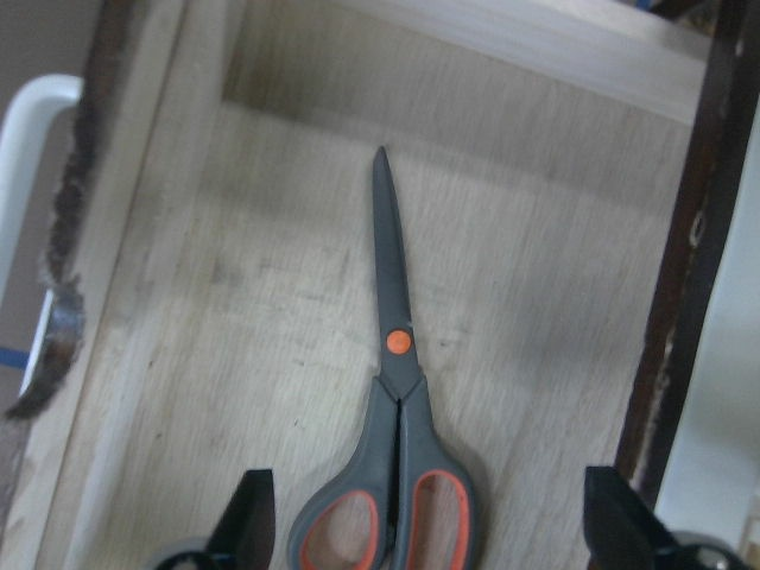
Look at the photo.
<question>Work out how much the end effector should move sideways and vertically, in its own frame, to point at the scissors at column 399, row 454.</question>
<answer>Left: 0.2 in, down: 1.3 in.</answer>
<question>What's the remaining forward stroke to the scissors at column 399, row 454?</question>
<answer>Approx. 3.8 in.</answer>
